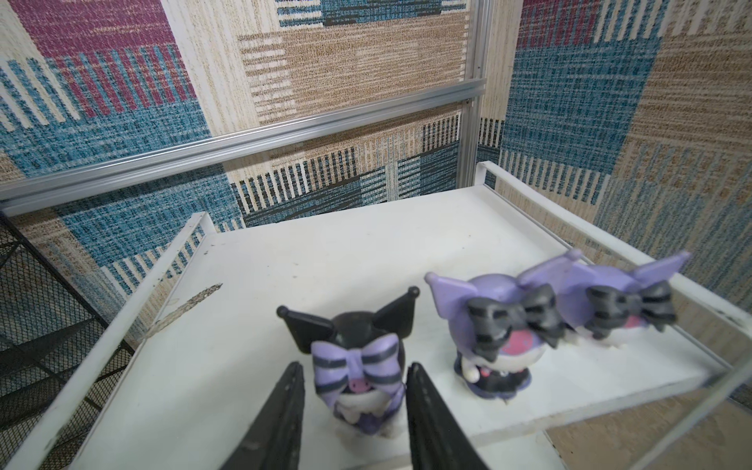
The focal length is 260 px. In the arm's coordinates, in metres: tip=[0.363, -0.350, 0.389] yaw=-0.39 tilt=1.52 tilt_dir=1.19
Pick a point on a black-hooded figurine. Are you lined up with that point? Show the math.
Black-hooded figurine: pixel (353, 325)
Going straight down, the gripper lands at: (359, 379)
Error right in the picture ≈ 0.000 m
Error up in the picture ≈ 0.009 m
Picture right, in the arm's axes = (cos(yaw), sin(yaw)) = (cos(-0.39), sin(-0.39)) = (0.925, -0.380)
Picture up, in the arm's axes = (-sin(yaw), cos(yaw)) = (0.380, 0.925)
Move = error right * picture right + error up * picture up = 0.000 * (0.925, -0.380) + 0.009 * (0.380, 0.925) = (0.003, 0.008) m
Goal = tip + move = (0.363, -0.350) + (0.003, 0.008) = (0.366, -0.342) m
Length of the move = sqrt(0.003^2 + 0.008^2) = 0.009 m
Lined up (within 0.02 m)? 0.009 < 0.02, so yes
